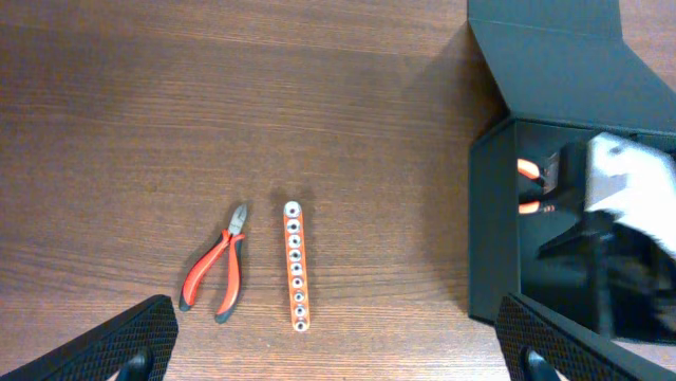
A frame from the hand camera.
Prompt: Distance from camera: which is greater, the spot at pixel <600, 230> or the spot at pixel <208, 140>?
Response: the spot at pixel <208, 140>

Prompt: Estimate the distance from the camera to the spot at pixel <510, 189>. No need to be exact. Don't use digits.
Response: two hundred ninety-four millimetres

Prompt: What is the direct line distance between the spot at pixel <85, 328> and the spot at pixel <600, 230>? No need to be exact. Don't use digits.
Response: four hundred nineteen millimetres

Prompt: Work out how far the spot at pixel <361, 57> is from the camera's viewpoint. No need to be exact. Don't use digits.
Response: three hundred ninety-five millimetres

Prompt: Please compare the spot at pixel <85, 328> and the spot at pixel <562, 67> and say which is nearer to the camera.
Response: the spot at pixel <85, 328>

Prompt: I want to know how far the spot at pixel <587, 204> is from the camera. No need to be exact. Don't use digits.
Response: one hundred ninety-two millimetres

